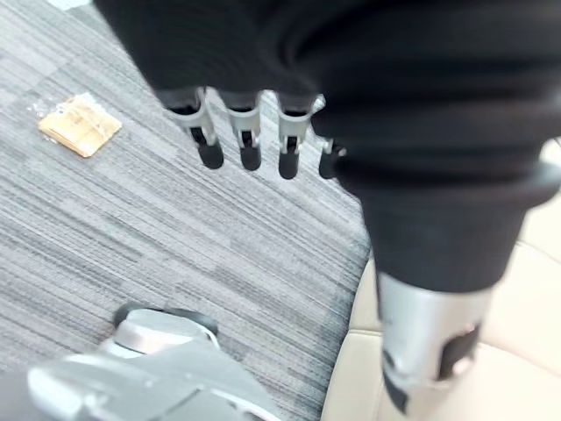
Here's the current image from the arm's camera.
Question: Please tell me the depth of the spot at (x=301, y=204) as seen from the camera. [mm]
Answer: 675

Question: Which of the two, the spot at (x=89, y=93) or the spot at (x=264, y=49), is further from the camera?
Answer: spot at (x=89, y=93)

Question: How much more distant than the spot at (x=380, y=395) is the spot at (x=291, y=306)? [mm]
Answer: 187

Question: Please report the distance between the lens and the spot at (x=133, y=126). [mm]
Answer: 559

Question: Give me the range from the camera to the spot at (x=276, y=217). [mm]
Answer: 636

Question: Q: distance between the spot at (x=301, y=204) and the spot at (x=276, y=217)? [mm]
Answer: 80

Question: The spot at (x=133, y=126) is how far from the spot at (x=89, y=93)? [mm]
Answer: 103

